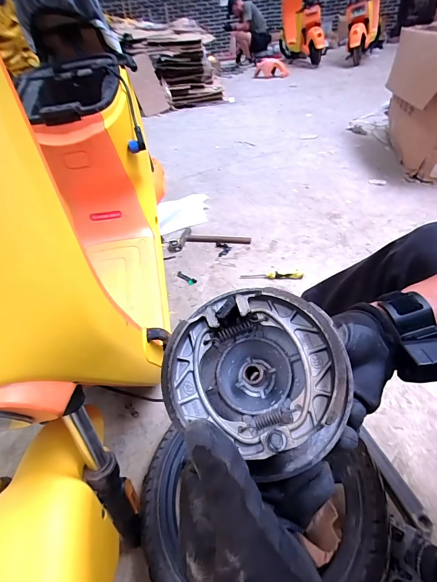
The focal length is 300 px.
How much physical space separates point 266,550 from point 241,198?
1.464m

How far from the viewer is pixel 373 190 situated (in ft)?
4.626

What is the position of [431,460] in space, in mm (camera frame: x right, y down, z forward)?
(404, 322, 574)

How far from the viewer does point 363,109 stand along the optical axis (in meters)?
2.257

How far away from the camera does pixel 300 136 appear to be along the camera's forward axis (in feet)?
6.986

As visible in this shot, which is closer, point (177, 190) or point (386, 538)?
point (386, 538)

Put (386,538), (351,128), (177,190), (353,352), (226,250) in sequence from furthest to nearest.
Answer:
(351,128), (177,190), (226,250), (386,538), (353,352)

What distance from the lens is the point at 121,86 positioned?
2.407 feet

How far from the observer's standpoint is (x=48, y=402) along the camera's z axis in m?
0.264

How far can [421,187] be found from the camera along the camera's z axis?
54.58 inches

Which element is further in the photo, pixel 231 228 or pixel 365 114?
pixel 365 114

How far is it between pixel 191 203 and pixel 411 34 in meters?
1.403

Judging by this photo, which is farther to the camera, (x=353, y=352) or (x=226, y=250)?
(x=226, y=250)

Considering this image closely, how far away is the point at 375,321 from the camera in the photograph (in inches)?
10.79

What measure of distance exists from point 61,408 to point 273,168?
5.561 ft

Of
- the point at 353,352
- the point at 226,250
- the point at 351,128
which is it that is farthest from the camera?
the point at 351,128

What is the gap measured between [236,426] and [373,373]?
5.78 inches

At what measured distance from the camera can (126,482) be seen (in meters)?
0.461

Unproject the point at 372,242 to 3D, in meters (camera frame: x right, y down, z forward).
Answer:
(0.548, -0.172, 1.078)

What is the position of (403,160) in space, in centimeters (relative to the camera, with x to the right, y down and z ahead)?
(95.0, -67.0, 155.5)

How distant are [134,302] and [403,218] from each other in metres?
1.071

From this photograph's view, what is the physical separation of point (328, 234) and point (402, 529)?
36.25 inches

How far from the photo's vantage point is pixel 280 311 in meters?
0.208
